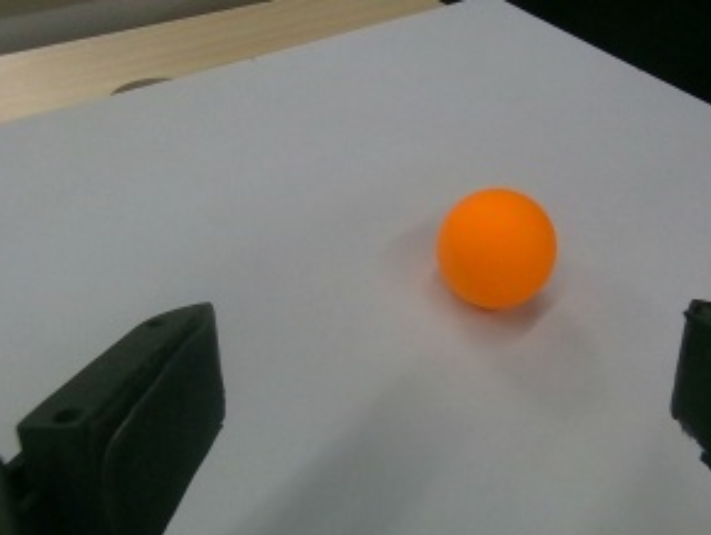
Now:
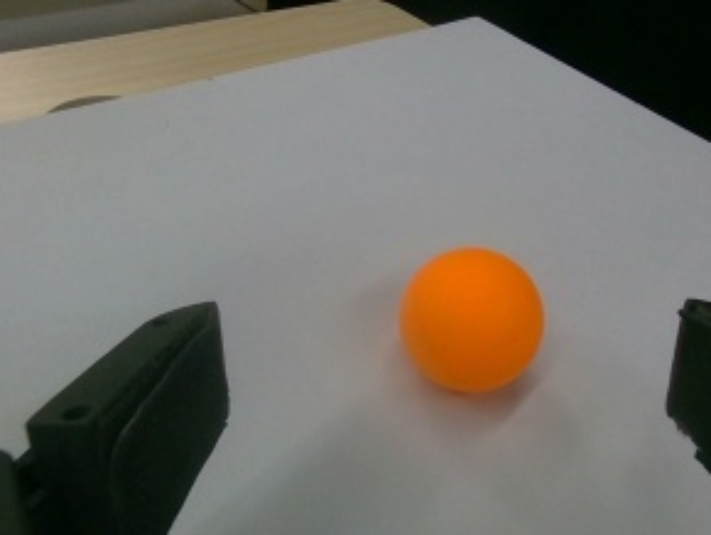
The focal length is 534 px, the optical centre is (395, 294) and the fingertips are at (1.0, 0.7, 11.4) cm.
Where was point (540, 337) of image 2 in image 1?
[554, 262]
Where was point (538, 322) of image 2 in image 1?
[552, 250]
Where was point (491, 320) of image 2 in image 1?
[514, 245]
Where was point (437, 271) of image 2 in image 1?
[468, 208]
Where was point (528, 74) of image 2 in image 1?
[541, 48]
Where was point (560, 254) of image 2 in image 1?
[572, 202]
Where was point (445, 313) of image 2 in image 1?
[475, 241]
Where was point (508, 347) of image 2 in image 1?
[528, 270]
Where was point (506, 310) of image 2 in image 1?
[525, 241]
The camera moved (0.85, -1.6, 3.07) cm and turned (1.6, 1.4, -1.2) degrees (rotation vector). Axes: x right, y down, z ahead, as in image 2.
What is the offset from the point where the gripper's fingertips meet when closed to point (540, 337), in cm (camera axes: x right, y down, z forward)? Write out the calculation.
Match in image 1: (554, 262)
Lens distortion: small
With the camera's turn undone = (554, 262) rotated by (-1.6, -1.4, 1.2) degrees = (540, 280)
Disparity in y = 280 − 337 = -57 px
Pixels from centre = 280 − 294 = -14 px
Depth = (focal length × move down − pixels from centre × move ahead) ÷ disparity = (534 × (-1.6) − (-14) × 3.07) ÷ (-57) = (-854.4 − (-42.98)) ÷ (-57) = -811.42 ÷ (-57) = 14.2 cm
Right of the camera = (x − centre x) × depth ÷ focal length = (540 − 395) × 14.2 ÷ 534 = 3.9 cm
Down from the camera = (y − centre y) × depth ÷ focal length = (337 − 294) × 14.2 ÷ 534 = 1.1 cm
Offset = (right, down, depth) − fingertips = (3.9, 1.1, 14.2) − (1.0, 0.7, 11.4) = (2.9, 0.4, 2.8) cm
Would the fingertips close on that exact spot? no
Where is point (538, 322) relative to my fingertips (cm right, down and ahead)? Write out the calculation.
Match in image 1: (552, 250)
Lens distortion: small
With the camera's turn undone = (552, 250) rotated by (-1.6, -1.4, 1.2) degrees = (538, 268)
Disparity in y = 268 − 322 = -54 px
Pixels from centre = 268 − 294 = -26 px
Depth = (focal length × move down − pixels from centre × move ahead) ÷ disparity = (534 × (-1.6) − (-26) × 3.07) ÷ (-54) = (-854.4 − (-79.82)) ÷ (-54) = -774.58 ÷ (-54) = 14.3 cm
Right of the camera = (x − centre x) × depth ÷ focal length = (538 − 395) × 14.3 ÷ 534 = 3.8 cm
Down from the camera = (y − centre y) × depth ÷ focal length = (322 − 294) × 14.3 ÷ 534 = 0.7 cm
Offset = (right, down, depth) − fingertips = (3.8, 0.7, 14.3) − (1.0, 0.7, 11.4) = (2.8, 0.0, 2.9) cm
Would the fingertips close on that exact spot? no
